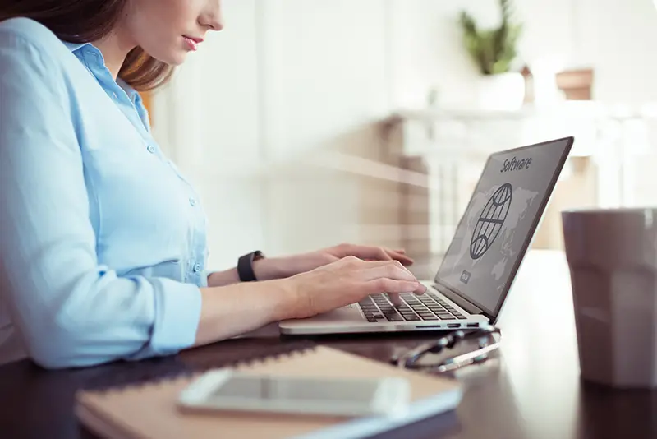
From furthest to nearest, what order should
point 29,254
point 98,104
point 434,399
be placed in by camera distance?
point 98,104 → point 29,254 → point 434,399

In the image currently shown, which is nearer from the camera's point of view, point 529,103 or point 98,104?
point 98,104

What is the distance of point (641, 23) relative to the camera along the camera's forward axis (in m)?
3.16

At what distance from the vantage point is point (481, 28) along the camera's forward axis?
10.3ft

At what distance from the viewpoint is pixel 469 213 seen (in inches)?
39.2

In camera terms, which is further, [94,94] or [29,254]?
[94,94]

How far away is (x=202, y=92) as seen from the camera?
2.78 m

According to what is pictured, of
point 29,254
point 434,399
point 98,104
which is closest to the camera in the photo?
point 434,399

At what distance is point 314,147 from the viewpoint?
2965 mm

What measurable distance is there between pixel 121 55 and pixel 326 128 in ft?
6.58

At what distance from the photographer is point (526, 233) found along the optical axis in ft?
2.26

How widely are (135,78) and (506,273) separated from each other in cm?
84

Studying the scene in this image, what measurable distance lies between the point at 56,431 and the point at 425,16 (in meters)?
3.00

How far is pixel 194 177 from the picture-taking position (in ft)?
9.09

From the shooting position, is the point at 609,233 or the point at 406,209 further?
the point at 406,209

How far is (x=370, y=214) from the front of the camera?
9.93 feet

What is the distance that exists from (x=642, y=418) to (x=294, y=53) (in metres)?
2.69

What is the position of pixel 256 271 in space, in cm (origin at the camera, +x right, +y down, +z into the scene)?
(-13, 9, 107)

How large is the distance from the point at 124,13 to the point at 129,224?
357 millimetres

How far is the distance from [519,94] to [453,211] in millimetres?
740

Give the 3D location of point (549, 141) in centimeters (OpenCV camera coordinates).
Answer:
(28, -10, 77)

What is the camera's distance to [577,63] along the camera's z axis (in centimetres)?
321

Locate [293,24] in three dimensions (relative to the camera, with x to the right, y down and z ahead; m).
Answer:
(-0.17, -0.93, 2.91)
